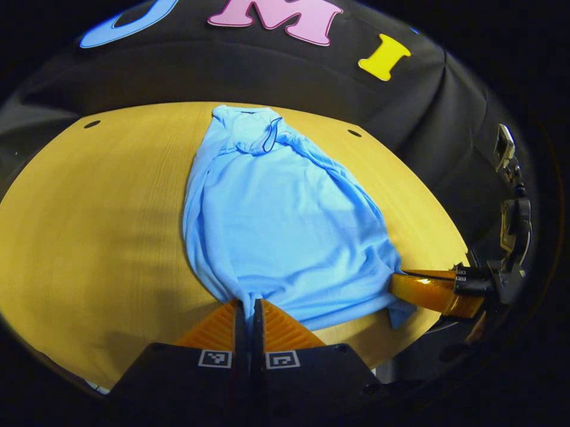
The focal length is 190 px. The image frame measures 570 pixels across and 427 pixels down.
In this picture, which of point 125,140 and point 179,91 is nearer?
point 125,140

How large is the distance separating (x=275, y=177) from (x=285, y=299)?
0.181 meters

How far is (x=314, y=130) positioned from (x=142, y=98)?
53.1 cm

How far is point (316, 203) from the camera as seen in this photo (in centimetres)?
24.9

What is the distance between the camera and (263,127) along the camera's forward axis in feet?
1.212

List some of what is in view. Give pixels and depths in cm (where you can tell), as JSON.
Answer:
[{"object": "wooden table", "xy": [80, 238]}, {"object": "light blue shirt", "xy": [276, 219], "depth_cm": 21.2}]

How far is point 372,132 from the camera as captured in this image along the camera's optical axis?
731mm

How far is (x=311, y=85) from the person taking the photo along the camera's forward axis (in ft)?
1.616

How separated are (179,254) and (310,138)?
398mm

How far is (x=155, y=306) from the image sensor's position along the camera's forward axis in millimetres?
113

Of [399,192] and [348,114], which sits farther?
[348,114]

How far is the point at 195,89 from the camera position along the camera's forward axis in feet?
1.327

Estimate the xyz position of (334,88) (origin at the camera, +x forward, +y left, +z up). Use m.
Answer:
(0.516, -0.195, 0.493)

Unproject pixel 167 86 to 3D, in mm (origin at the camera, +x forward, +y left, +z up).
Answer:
(351, 311, 424)

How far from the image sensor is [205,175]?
0.717ft

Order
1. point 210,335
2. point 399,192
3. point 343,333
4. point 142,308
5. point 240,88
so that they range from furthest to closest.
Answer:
1. point 240,88
2. point 399,192
3. point 343,333
4. point 142,308
5. point 210,335

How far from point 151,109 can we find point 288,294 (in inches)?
23.25

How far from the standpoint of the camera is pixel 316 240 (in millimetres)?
207
